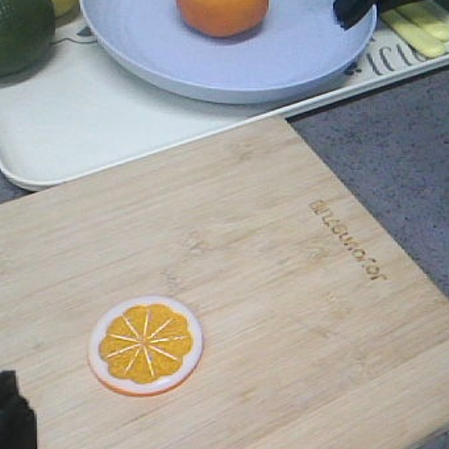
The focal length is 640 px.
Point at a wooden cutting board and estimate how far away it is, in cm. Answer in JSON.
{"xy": [337, 361], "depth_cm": 32.8}
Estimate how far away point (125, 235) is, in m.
0.38
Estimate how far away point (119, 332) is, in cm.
32.9
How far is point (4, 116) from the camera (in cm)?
45.3
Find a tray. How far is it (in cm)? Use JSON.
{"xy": [69, 121], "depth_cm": 45.3}
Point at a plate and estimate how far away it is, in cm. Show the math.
Position in the image: (299, 49)
Endpoints: (104, 50), (364, 50)
Span in pixels = 364 - 104 = 260 px
True span ≈ 18.9 cm
Distance from the camera = focal length · true span / span in pixels = 640 · 18.9 / 260 = 46.5 cm
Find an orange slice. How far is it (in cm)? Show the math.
Position in the image: (144, 348)
Endpoints: (90, 345), (202, 345)
Span in pixels = 202 - 90 = 112 px
True span ≈ 5.6 cm
Distance from the camera = focal length · true span / span in pixels = 640 · 5.6 / 112 = 32.0 cm
